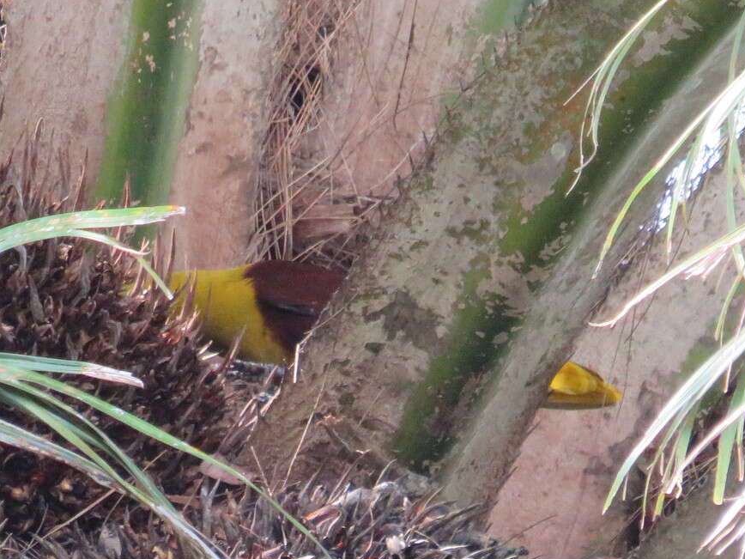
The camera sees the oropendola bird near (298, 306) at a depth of 191.0 centimeters.
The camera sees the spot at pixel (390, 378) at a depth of 167.5 centimeters.
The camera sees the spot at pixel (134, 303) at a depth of 169.0 centimeters.
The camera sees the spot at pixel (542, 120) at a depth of 162.9 centimeters.
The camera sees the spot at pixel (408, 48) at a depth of 194.6 centimeters.
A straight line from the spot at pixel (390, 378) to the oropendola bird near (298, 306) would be 24.9 centimeters long.
